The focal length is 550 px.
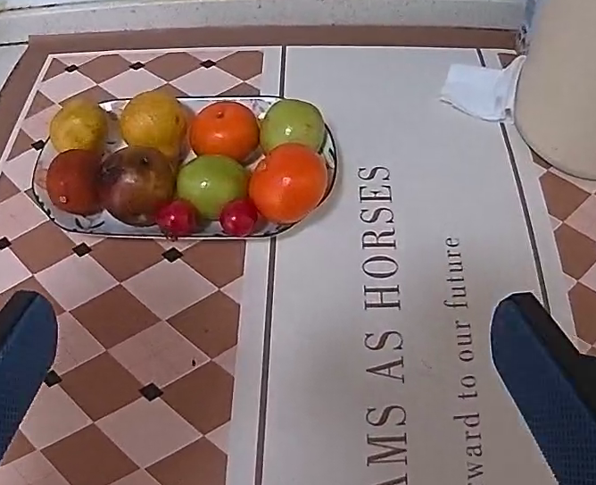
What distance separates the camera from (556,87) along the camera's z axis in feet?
1.429

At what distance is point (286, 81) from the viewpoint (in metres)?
0.559

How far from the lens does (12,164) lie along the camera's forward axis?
1.659ft

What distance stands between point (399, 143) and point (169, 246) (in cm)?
23.2

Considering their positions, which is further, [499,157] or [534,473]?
[499,157]

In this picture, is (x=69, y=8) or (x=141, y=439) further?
(x=69, y=8)

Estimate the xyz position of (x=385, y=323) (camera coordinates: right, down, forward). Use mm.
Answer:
(67, 64, 419)

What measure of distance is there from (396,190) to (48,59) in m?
0.438

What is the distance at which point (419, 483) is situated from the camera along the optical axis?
1.162 feet

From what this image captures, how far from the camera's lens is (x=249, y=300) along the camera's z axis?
1.416 ft

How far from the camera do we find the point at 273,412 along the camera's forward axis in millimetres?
385

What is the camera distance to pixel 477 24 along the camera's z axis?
596 millimetres

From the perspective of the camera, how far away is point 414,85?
0.553m

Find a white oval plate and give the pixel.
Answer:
[332, 171]

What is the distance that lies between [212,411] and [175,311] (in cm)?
8.8

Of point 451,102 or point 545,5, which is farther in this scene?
point 451,102

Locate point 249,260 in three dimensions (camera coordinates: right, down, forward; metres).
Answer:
(-0.040, 0.015, 0.451)

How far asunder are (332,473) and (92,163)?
31.2 cm
